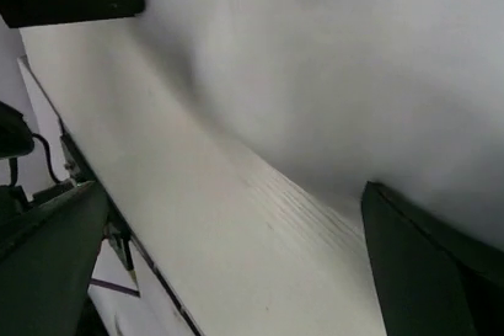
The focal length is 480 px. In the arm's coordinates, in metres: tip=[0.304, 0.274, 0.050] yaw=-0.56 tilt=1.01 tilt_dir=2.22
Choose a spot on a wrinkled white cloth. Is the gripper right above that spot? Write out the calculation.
Wrinkled white cloth: pixel (411, 15)
Where the gripper would land: (325, 156)
Offset right in the image: about 0.025 m
Offset up in the image: about 0.057 m
Image right, in the arm's axes = (cos(yaw), sin(yaw)) = (cos(-0.56), sin(-0.56)) = (0.847, -0.531)
Image up, in the arm's axes = (-sin(yaw), cos(yaw)) = (0.531, 0.847)
Move = offset right * image right + offset up * image up = 0.025 * (0.847, -0.531) + 0.057 * (0.531, 0.847) = (0.051, 0.035) m
New position = tip + move = (0.304, 0.274) + (0.051, 0.035) = (0.355, 0.309) m
Length of the move = sqrt(0.051^2 + 0.035^2) = 0.062 m
Lined up (within 0.02 m)? 0.062 >= 0.02, so no
